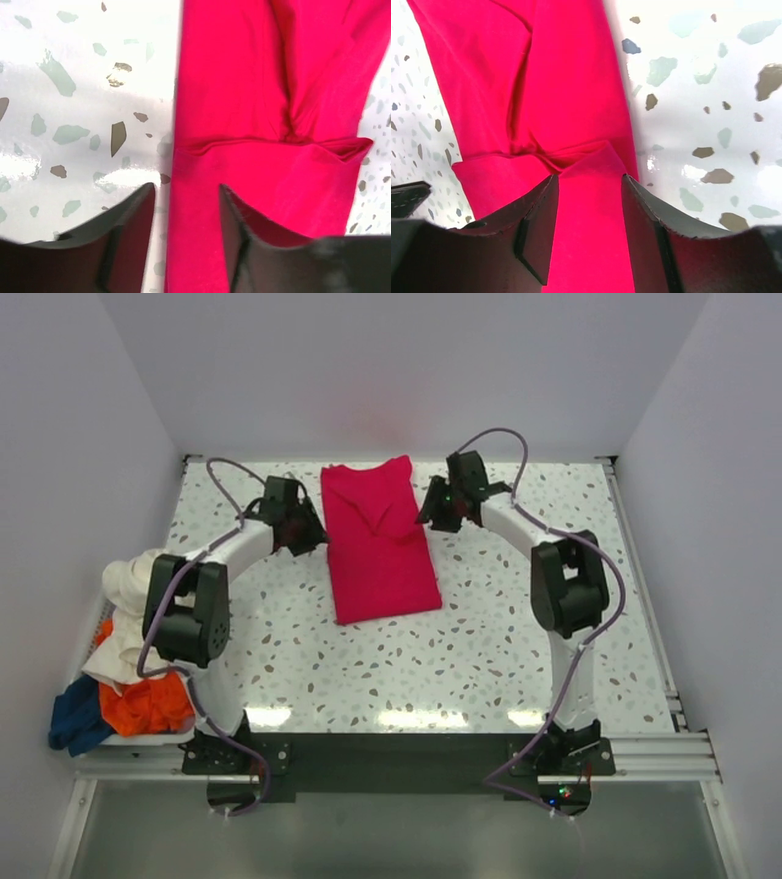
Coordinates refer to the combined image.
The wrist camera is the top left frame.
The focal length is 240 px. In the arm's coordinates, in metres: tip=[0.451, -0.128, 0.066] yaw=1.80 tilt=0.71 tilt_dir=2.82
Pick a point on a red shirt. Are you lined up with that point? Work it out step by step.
Red shirt: at (263, 91)
Spot straight below the gripper: (161, 162)
Gap right in the image ≈ 0.093 m
Gap up in the image ≈ 0.057 m
Image right, in the arm's axes = (cos(yaw), sin(yaw)) = (cos(1.80), sin(1.80)) = (-0.227, 0.974)
Image up, in the arm's axes = (-sin(yaw), cos(yaw)) = (-0.974, -0.227)
Move = gap right · image right + gap up · image up = 0.093 · (-0.227, 0.974) + 0.057 · (-0.974, -0.227) = (-0.077, 0.078) m
New position = tip + move = (0.451, -0.128) + (-0.077, 0.078) = (0.374, -0.050) m
Distance to move = √((-0.077)² + 0.078²) = 0.110 m
Lined up (within 0.02 m)? 0.110 ≥ 0.02, so no
